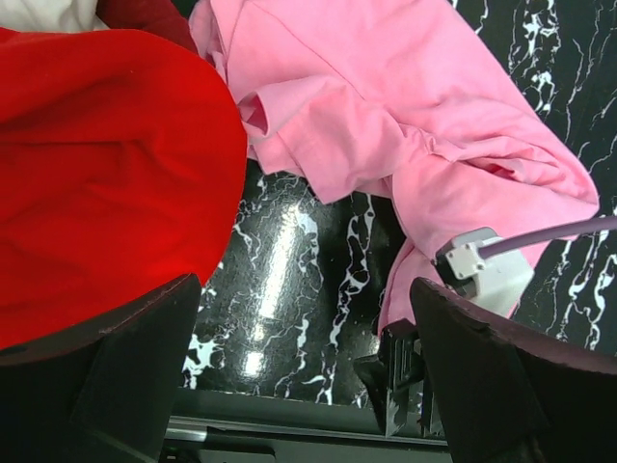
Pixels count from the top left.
The image puts the red t-shirt near 96,174 at a depth of 7.9 inches.
The camera is separated from the surface at 261,14 by 11.4 inches.
The camera sees the surface at 268,399 at a depth of 14.5 inches.
Of the surface at 104,377 and the surface at 366,400, the one with the larger depth is the surface at 366,400.
In camera coordinates, the surface at 350,211 has a depth of 14.1 inches.
The depth of the surface at 424,262 is 14.5 inches.
The depth at the surface at 123,15 is 8.7 inches.
